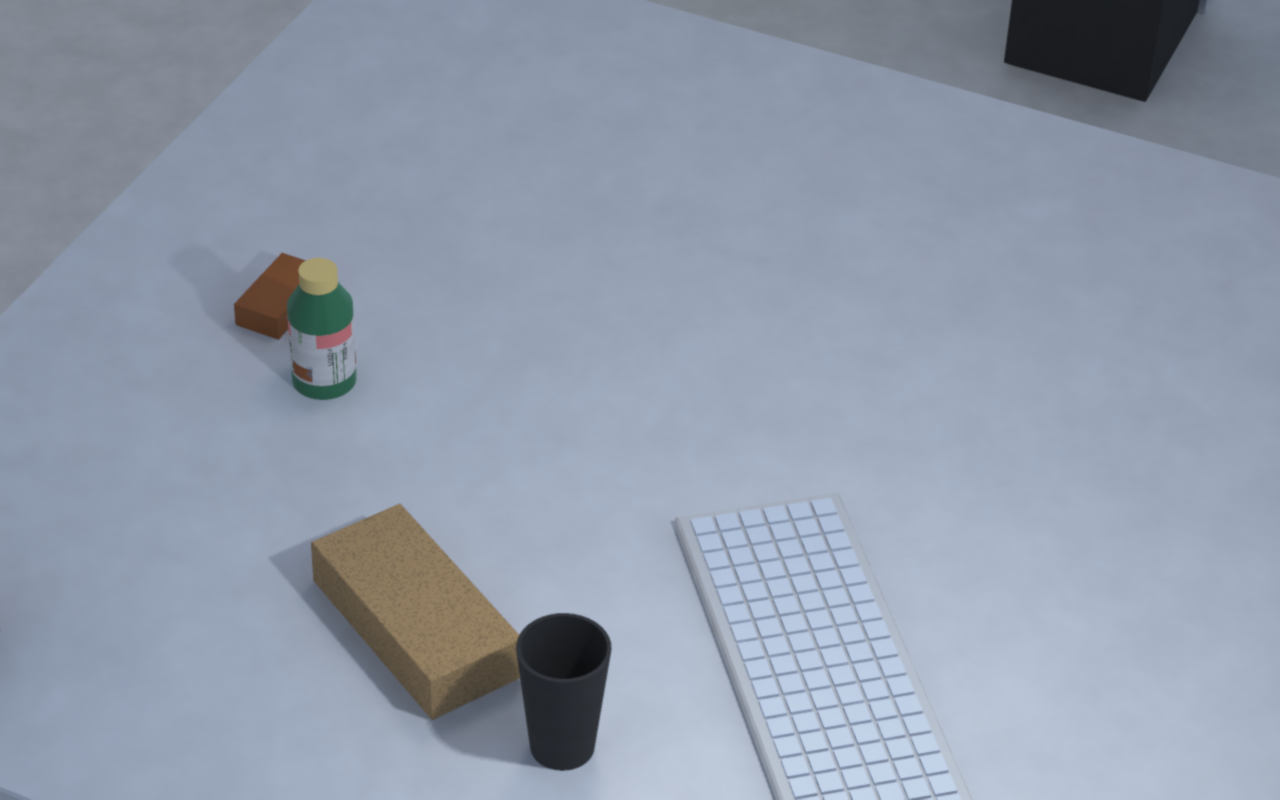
<question>Give me the depth of the cup at (563, 687). [m]</question>
<answer>1.97</answer>
<question>what is distance of the spot at pixel (328, 203) to the camera
[m]</question>
<answer>2.52</answer>
<question>Answer this for the image: the box at (416, 610) closer to the camera than the spot at pixel (797, 177)? Answer yes or no.</question>
<answer>yes</answer>
<question>Next, the distance between the block at (269, 298) and the box at (416, 610). [m]</question>
<answer>0.40</answer>
